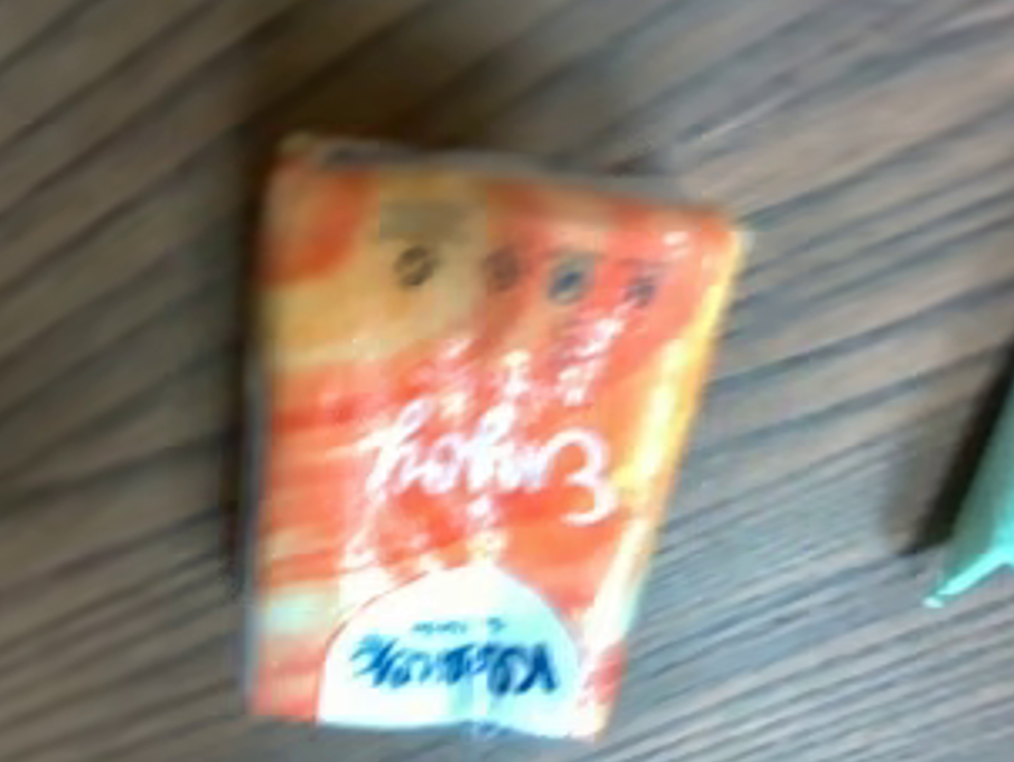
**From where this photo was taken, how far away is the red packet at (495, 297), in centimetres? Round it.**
Relative to the camera, the red packet at (495, 297) sits at a depth of 12 cm.

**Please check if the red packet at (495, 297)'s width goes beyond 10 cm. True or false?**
false

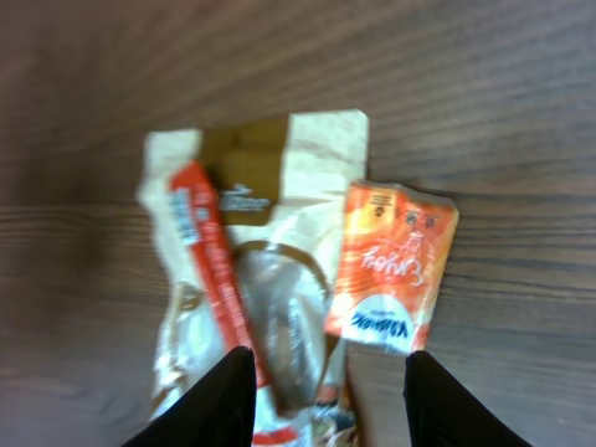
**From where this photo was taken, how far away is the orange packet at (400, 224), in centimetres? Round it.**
Relative to the camera, the orange packet at (400, 224) sits at a depth of 18 cm.

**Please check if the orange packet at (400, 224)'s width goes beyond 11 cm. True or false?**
false

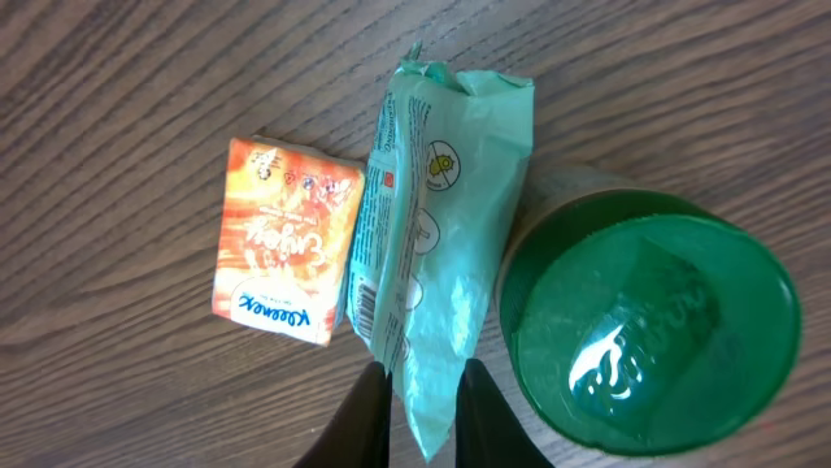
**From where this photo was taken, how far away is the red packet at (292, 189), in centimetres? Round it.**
Relative to the camera, the red packet at (292, 189) sits at a depth of 16 cm.

